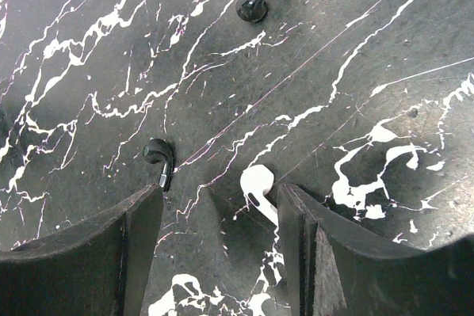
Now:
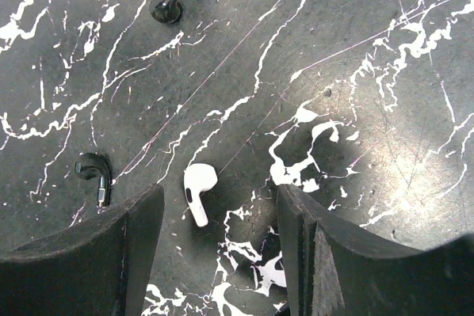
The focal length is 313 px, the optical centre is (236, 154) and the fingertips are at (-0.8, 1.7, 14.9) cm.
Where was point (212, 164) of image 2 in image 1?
[272, 169]
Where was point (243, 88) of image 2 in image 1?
[318, 96]
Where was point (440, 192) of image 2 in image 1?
out of view
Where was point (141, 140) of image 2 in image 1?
[207, 134]
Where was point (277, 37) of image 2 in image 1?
[364, 46]
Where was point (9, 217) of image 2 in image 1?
[84, 185]
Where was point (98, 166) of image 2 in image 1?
[164, 153]
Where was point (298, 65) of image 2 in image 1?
[383, 78]
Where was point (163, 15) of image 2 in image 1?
[248, 13]
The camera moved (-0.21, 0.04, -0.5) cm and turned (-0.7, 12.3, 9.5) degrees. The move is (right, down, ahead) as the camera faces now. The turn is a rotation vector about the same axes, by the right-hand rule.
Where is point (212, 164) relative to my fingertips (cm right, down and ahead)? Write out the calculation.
In image 1: (272, 169)
Lens distortion: small
Corrected for the turn = (272, 169) rotated by (0.7, -12.3, -9.5) degrees = (207, 165)
Shift in x = 207 - 212 = -5 px, too small to triangulate
Depth ≈ 16.4 cm
Right of the camera = (x - centre x) × depth / focal length = (212 - 236) × 16.4 / 313 = -1.3 cm
Down from the camera = (y - centre y) × depth / focal length = (164 - 154) × 16.4 / 313 = 0.5 cm
Offset = (right, down, depth) - fingertips = (-1.3, 0.5, 16.4) - (-0.8, 1.7, 14.9) = (-0.5, -1.2, 1.5) cm
Between the fingers? no
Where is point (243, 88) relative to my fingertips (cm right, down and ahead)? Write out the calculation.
In image 1: (318, 96)
Lens distortion: small
Corrected for the turn = (318, 96) rotated by (0.7, -12.3, -9.5) degrees = (239, 87)
Shift in x = 239 - 243 = -4 px, too small to triangulate
Depth ≈ 15.7 cm
Right of the camera = (x - centre x) × depth / focal length = (243 - 236) × 15.7 / 313 = 0.4 cm
Down from the camera = (y - centre y) × depth / focal length = (88 - 154) × 15.7 / 313 = -3.3 cm
Offset = (right, down, depth) - fingertips = (0.4, -3.3, 15.7) - (-0.8, 1.7, 14.9) = (1.2, -5.0, 0.8) cm
Between the fingers? no
